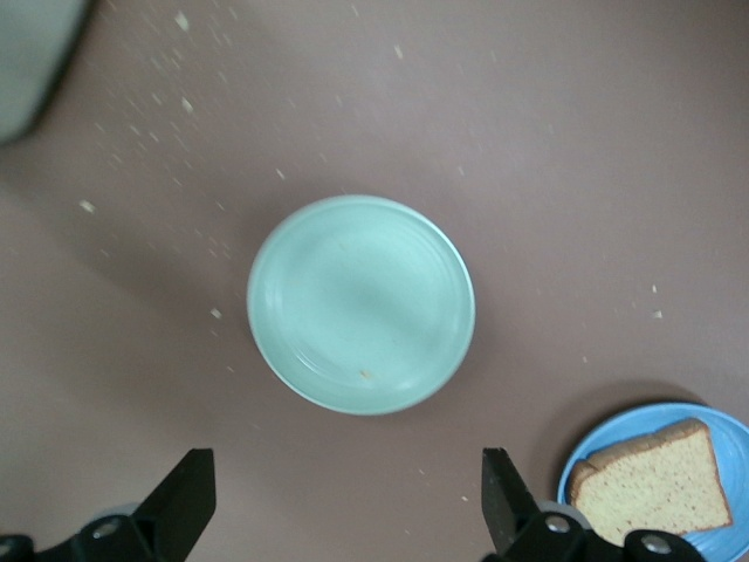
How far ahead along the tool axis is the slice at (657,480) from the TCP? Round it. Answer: 25 centimetres
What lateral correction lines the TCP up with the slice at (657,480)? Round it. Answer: 27 centimetres right
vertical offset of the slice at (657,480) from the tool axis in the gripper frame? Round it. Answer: 14 centimetres down
